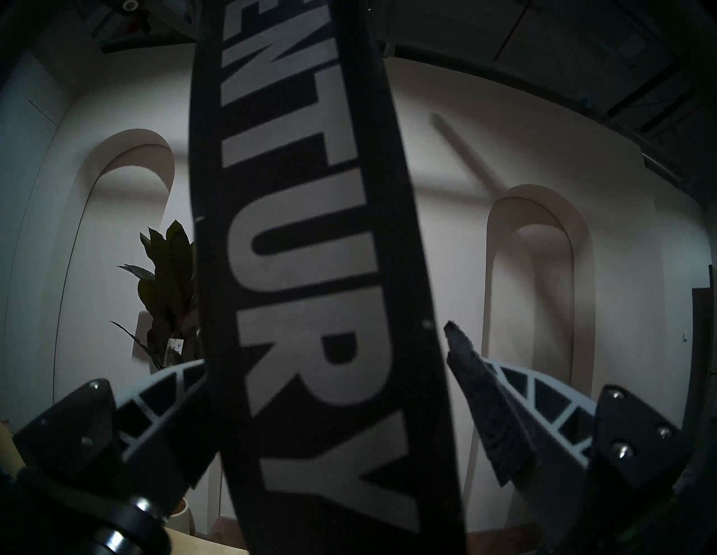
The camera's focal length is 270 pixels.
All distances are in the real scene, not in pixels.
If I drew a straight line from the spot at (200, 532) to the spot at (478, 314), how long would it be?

around 6.1 feet

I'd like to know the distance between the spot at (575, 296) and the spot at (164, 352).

around 7.8 feet

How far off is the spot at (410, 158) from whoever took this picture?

around 5.0 feet

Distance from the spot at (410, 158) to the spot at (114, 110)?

around 6.5 feet

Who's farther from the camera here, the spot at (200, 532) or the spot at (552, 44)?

the spot at (552, 44)

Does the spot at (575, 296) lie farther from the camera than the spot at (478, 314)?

yes

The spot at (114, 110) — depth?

around 4.7 feet

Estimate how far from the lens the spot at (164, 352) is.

around 3.6 feet

